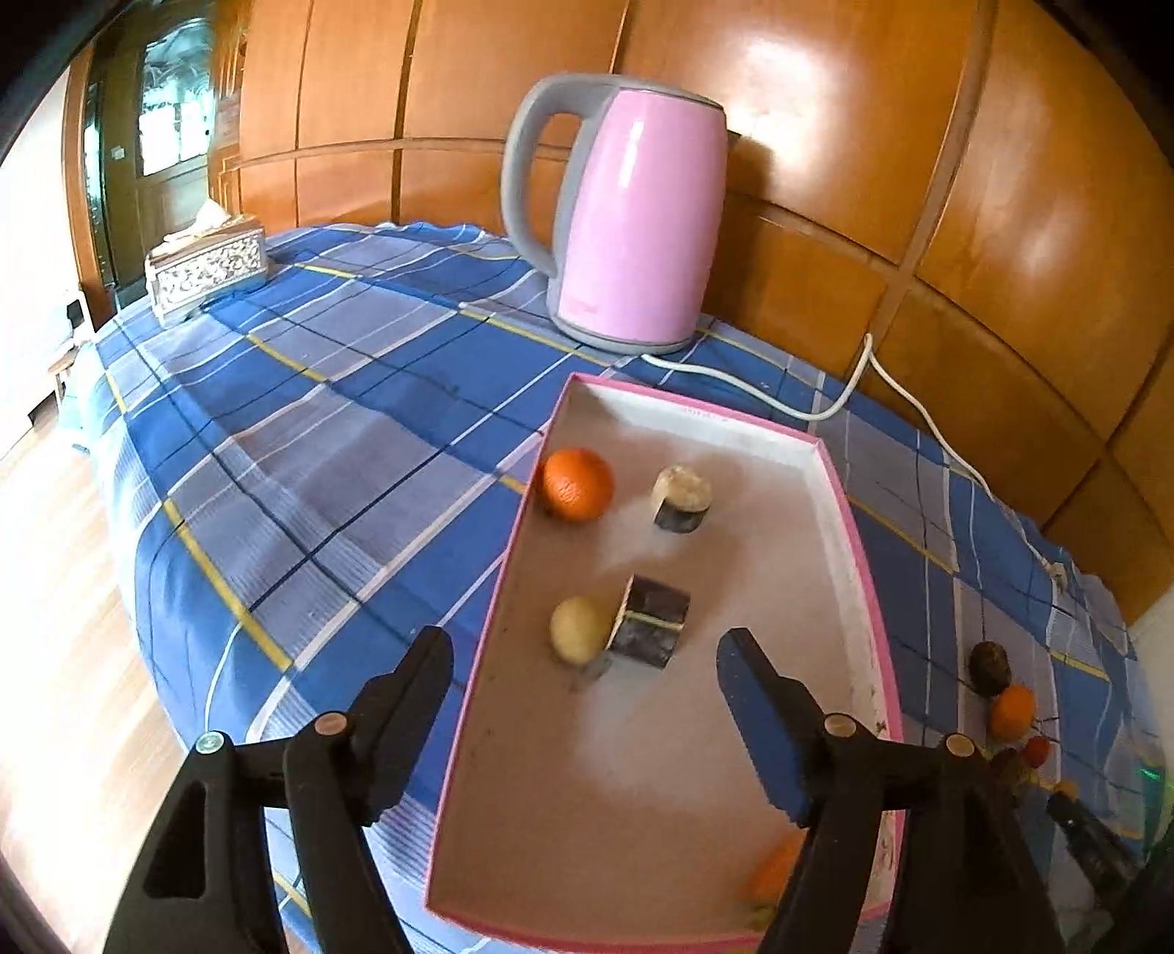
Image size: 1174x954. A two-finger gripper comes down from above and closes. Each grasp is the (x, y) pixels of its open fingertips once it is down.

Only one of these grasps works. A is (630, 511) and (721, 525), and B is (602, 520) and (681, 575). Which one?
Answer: A

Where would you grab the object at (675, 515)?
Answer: [[632, 489], [719, 529]]

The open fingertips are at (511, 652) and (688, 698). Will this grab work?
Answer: No

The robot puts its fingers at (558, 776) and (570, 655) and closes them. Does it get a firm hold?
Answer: No

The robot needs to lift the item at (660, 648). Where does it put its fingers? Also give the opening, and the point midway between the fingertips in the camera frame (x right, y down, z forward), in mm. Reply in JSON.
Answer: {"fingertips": [[610, 691], [616, 586]], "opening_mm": 52, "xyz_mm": [13, 54, 190]}

